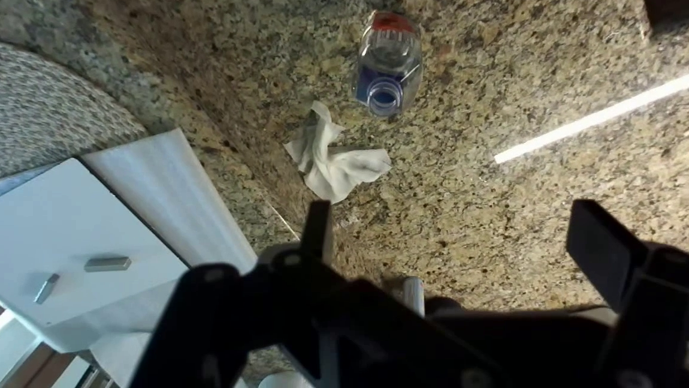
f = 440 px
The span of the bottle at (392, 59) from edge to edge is 7.0 cm.
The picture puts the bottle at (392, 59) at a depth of 43.7 cm.
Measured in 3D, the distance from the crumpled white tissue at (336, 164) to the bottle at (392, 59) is 20.7 cm.
